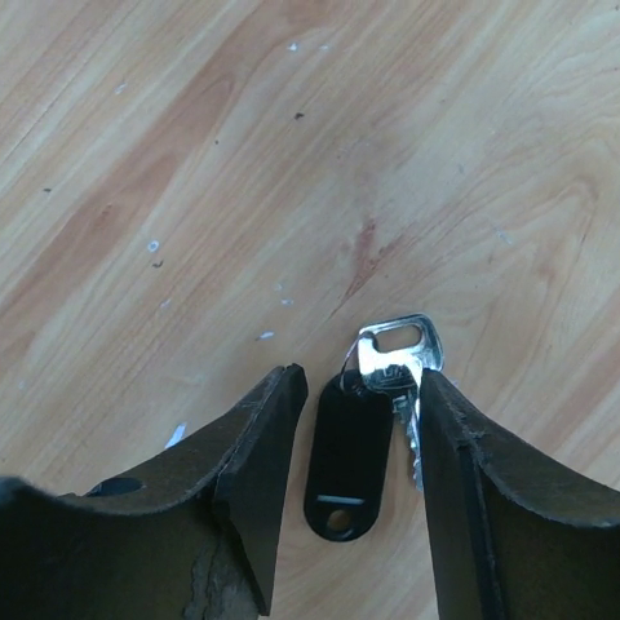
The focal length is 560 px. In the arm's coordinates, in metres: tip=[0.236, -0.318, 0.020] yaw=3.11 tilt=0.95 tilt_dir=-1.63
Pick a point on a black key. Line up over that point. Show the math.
Black key: pixel (351, 439)
Spot straight below the gripper: (353, 378)
Offset right in the picture ≈ 0.000 m
Offset up in the picture ≈ -0.017 m
Picture right, in the arm's axes = (cos(yaw), sin(yaw)) = (cos(3.11), sin(3.11)) = (-1.000, 0.032)
Picture up, in the arm's axes = (-sin(yaw), cos(yaw)) = (-0.032, -1.000)
Move = offset right × picture right + offset up × picture up = 0.000 × (-1.000, 0.032) + (-0.017) × (-0.032, -1.000) = (0.001, 0.017) m
New position = tip + move = (0.236, -0.318) + (0.001, 0.017) = (0.237, -0.301) m
Distance to move = √(0.001² + 0.017²) = 0.017 m
Lined up already (within 0.02 m)? 0.017 < 0.02, so yes
